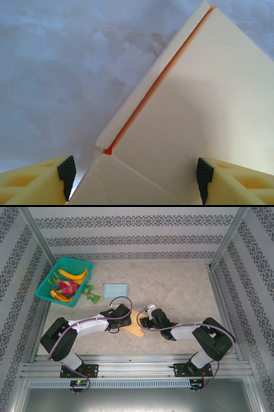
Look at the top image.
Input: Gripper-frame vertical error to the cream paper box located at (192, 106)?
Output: 1.1 inches up
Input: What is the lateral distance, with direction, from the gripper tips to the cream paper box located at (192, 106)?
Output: 1.3 inches to the right
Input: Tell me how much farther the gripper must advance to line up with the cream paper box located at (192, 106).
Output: 0.6 inches
